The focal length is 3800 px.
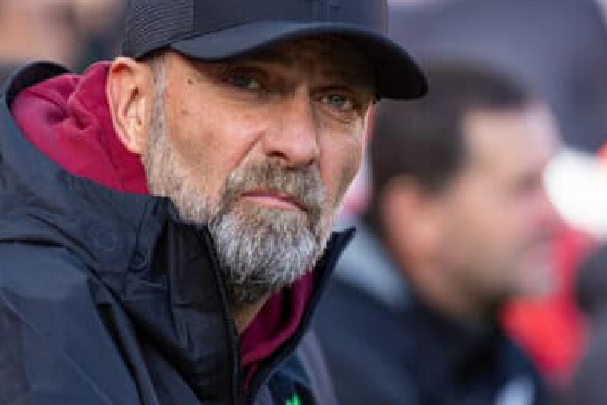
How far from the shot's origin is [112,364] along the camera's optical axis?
525 centimetres

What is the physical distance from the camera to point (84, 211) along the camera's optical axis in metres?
5.47

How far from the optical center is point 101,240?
5442mm

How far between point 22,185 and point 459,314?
5.40 metres

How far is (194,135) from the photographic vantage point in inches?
228

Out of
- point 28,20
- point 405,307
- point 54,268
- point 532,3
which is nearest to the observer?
point 54,268

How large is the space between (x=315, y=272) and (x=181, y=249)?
76cm

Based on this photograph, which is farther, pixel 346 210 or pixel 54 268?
pixel 346 210

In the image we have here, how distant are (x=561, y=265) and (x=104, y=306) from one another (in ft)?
35.0

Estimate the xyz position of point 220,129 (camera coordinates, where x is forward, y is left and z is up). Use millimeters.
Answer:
(5750, 125, 111)

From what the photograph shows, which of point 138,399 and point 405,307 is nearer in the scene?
point 138,399

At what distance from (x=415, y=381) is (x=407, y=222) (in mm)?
1073

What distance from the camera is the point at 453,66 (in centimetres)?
1142

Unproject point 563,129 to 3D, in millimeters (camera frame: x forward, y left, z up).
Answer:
(17387, -1190, 336)

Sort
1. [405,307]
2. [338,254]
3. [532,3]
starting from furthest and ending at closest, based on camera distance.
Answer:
[532,3] → [405,307] → [338,254]

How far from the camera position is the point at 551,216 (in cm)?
1124

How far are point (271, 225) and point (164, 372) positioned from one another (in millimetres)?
347

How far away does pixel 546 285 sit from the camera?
434 inches

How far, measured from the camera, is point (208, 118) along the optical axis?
5.75 m

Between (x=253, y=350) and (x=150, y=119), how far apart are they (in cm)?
40

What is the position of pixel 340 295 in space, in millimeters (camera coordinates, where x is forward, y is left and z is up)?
(9898, -96, -243)

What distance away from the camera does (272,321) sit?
242 inches

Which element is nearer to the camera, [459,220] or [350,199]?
[459,220]
